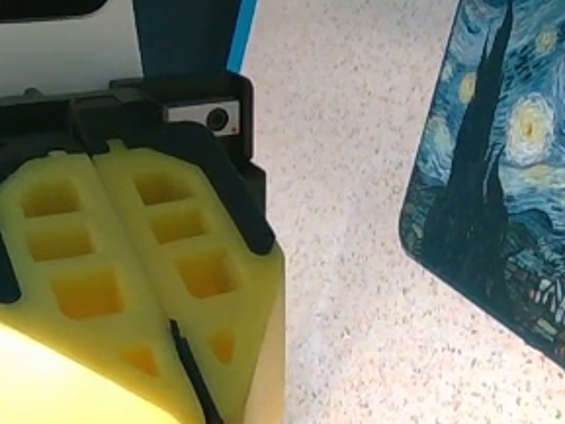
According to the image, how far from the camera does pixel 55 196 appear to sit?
0.136m

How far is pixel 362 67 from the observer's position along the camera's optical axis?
518mm

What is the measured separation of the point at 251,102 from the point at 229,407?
0.102 m

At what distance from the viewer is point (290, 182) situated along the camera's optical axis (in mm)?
605

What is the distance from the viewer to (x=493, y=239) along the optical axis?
9.96 inches

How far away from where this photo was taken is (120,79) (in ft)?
0.573

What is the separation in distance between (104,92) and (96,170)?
1.34 inches

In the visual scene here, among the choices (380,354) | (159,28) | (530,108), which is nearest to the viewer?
(530,108)

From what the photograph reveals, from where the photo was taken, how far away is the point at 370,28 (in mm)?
516

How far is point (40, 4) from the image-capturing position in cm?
15.0

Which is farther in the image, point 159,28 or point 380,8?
point 159,28

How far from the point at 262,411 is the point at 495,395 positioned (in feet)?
0.853

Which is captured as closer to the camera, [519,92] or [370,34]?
[519,92]

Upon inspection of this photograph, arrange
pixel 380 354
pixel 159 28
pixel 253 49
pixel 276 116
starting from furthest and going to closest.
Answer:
pixel 159 28
pixel 253 49
pixel 276 116
pixel 380 354

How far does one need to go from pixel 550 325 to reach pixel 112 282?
0.488 feet

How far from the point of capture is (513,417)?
0.340 meters

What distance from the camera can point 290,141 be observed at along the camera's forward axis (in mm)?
617

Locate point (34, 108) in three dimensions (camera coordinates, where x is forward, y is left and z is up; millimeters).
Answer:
(155, 51, 21)

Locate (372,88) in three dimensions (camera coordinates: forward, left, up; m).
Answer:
(0.501, -0.059, 0.081)

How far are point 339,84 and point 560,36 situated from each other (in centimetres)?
31.6

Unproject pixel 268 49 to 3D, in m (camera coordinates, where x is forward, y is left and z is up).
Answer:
(0.689, 0.012, 0.147)

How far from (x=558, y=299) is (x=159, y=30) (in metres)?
0.647

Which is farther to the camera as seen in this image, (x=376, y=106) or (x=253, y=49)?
(x=253, y=49)
